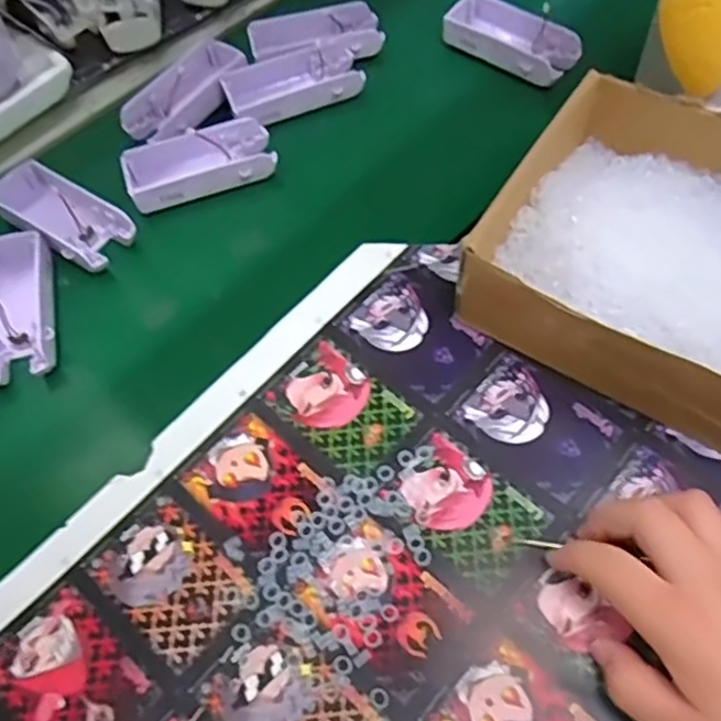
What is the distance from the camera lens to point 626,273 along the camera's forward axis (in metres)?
0.389

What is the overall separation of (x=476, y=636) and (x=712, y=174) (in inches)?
12.56

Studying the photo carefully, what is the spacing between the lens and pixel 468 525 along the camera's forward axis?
14.93 inches

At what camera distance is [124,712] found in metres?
0.346

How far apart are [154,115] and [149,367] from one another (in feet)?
0.711

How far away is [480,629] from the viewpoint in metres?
0.354

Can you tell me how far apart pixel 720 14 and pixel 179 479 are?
1.354 ft

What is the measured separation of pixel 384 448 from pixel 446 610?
94 mm

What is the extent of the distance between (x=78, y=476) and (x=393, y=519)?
0.762 feet

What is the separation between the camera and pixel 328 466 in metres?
0.401

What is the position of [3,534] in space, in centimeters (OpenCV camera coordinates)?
(-24.3, 11.8, 47.8)

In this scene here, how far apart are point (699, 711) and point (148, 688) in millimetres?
254

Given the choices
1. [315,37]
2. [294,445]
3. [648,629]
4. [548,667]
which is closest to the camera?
[648,629]

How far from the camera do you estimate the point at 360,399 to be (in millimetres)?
422

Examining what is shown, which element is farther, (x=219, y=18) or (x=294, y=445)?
(x=219, y=18)

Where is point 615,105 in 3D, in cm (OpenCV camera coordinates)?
(16.4, -16.4, 44.9)

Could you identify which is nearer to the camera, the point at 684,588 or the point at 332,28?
the point at 684,588

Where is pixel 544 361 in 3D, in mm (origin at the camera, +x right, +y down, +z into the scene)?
(109, 1, 417)

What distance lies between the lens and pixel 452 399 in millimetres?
418

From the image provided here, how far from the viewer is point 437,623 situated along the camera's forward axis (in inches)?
14.03

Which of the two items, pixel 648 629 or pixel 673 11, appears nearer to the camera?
pixel 648 629

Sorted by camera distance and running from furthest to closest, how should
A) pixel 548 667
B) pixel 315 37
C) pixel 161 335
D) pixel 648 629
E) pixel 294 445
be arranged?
pixel 315 37 → pixel 161 335 → pixel 294 445 → pixel 548 667 → pixel 648 629

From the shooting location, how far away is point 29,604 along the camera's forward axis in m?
0.372
